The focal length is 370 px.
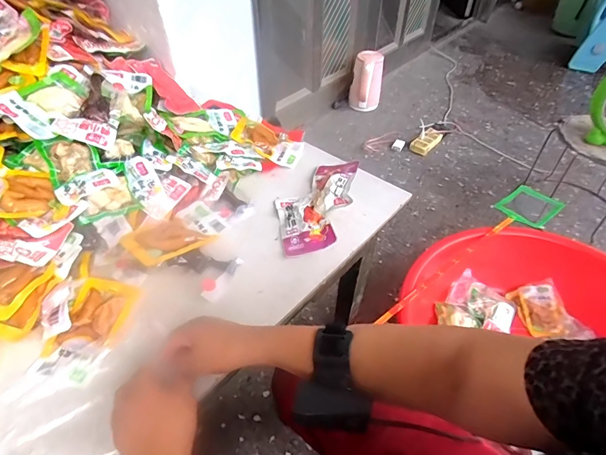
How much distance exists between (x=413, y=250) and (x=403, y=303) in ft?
1.320

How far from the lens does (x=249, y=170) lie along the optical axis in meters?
0.673

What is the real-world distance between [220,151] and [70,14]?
378 mm

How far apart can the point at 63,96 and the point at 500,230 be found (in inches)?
39.43

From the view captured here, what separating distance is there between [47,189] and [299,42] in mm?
1236

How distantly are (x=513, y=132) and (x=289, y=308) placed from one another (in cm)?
160.9

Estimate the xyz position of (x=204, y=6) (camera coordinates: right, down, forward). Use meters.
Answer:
(-0.338, -0.756, 1.269)

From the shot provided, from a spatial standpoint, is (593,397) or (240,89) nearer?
(593,397)

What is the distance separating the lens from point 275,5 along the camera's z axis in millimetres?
1315

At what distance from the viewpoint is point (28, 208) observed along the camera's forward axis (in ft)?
1.642

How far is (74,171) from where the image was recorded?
0.537 meters

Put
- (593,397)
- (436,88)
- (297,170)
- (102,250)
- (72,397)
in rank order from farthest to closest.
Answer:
(436,88), (297,170), (102,250), (72,397), (593,397)

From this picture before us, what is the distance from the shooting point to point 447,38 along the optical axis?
250.5 cm

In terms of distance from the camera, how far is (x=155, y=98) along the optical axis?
71.5cm

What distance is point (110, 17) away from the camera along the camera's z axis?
0.786 m

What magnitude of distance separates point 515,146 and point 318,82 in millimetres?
904

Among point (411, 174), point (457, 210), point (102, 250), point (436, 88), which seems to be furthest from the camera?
point (436, 88)

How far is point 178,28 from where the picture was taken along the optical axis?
4.445ft

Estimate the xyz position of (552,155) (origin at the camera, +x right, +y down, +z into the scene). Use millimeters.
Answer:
(988, -284, 1471)

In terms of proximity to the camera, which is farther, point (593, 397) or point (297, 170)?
point (297, 170)

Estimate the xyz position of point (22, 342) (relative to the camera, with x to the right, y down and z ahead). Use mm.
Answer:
(-344, 141, 454)

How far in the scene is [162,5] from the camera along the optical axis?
1296mm

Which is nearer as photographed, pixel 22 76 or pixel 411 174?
pixel 22 76
